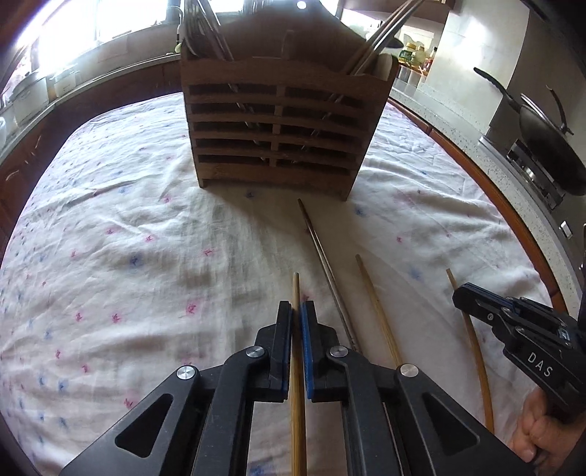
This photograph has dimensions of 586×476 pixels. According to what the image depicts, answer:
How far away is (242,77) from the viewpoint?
4.43 inches

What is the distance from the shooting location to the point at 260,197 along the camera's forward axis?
18.8 centimetres

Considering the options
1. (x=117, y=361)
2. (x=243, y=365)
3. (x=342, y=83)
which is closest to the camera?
(x=243, y=365)

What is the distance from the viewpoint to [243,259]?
0.151 meters

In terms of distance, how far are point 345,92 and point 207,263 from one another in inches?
5.89

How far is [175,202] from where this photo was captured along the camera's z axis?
172 mm

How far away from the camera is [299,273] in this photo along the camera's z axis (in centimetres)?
15.2

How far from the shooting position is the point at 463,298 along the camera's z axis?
0.138 m

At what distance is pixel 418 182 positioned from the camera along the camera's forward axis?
0.251 metres

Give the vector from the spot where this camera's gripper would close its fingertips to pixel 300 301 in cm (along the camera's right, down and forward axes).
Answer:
(0.2, -0.4, 0.5)

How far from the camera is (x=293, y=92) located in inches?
4.88

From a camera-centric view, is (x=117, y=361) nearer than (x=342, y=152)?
Yes

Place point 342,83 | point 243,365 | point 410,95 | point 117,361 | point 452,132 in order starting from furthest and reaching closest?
point 410,95, point 452,132, point 342,83, point 117,361, point 243,365

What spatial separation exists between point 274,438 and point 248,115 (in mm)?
204

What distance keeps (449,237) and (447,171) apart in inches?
6.93

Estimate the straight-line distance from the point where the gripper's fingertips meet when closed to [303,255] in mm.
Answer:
44

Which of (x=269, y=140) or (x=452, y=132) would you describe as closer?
(x=269, y=140)

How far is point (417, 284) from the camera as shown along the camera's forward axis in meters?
0.162

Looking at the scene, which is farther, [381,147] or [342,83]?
[381,147]

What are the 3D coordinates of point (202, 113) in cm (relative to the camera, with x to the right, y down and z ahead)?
(-6.9, -10.0, 13.2)

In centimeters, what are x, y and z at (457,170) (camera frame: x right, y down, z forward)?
(29.4, -14.6, 31.5)

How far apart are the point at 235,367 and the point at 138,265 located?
0.116 m

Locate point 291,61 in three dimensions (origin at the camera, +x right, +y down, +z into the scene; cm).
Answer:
(-0.3, -11.8, 10.4)

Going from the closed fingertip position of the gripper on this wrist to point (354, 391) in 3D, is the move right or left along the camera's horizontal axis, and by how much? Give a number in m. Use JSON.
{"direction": "right", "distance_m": 0.018}

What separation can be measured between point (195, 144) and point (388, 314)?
196 millimetres

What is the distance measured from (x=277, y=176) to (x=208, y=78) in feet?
0.331

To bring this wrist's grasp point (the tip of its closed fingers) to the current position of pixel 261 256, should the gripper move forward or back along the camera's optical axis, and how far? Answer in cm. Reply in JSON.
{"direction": "forward", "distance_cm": 2.5}
